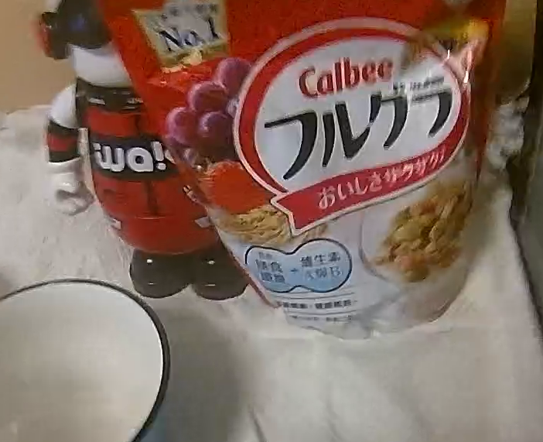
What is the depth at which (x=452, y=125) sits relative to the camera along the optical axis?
307 mm

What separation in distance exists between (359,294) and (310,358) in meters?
0.052

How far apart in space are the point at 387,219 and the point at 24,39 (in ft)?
0.985

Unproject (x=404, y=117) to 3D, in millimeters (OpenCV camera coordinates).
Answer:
(73, -57, 306)

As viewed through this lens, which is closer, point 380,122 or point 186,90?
point 186,90

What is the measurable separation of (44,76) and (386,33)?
0.887 feet

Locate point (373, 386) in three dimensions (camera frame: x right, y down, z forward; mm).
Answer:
(60, 91, 316)

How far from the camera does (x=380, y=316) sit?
330mm

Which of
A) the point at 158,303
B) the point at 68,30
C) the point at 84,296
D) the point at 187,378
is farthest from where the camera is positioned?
the point at 158,303

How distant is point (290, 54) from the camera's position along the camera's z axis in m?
0.282

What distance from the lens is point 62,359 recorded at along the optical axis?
0.313 meters

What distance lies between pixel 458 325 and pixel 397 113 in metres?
0.134

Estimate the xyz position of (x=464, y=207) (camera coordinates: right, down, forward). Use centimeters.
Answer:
(11.5, -1.1, 33.2)

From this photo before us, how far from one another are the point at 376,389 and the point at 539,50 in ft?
0.713

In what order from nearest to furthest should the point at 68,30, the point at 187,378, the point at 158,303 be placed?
the point at 68,30, the point at 187,378, the point at 158,303

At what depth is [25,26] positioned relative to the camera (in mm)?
398

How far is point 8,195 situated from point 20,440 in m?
0.208

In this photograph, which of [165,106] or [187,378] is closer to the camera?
[165,106]

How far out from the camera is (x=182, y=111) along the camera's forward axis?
0.906 feet

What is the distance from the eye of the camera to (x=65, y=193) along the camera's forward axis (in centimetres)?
35.3

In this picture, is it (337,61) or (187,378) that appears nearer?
(337,61)

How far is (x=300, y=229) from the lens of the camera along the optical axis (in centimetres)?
30.1

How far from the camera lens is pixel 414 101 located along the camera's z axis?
1.003 ft
